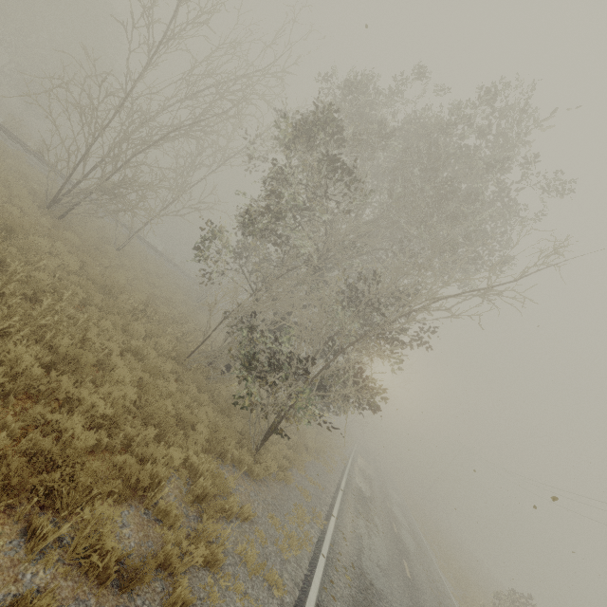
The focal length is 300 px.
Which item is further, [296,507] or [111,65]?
[111,65]

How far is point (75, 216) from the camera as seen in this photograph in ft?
49.2

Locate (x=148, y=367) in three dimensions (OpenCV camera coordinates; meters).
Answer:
(-4.22, 1.74, 8.25)

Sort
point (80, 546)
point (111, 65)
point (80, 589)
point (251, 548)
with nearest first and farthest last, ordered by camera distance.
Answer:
point (80, 589), point (80, 546), point (251, 548), point (111, 65)

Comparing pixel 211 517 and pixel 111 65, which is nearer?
pixel 211 517

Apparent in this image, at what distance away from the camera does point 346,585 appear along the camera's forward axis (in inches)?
299

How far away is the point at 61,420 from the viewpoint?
4805 millimetres

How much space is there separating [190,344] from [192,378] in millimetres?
3478

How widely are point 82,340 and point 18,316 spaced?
1344 mm

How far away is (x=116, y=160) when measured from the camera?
1423cm

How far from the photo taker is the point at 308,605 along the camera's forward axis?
589 cm

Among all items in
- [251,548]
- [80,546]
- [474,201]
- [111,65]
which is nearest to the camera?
[80,546]

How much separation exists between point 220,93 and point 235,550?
696 inches

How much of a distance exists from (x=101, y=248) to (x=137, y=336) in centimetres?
860

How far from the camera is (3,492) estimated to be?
3316 millimetres

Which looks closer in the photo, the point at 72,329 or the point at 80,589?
the point at 80,589

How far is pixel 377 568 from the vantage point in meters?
10.1

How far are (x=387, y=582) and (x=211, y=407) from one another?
26.0 feet

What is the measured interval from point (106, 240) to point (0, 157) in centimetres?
552

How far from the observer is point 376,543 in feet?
39.6

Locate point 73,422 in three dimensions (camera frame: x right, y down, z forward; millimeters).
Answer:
(-3502, 1812, 4621)

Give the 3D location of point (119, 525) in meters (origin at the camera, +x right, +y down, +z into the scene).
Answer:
(-2.61, 3.17, 4.32)
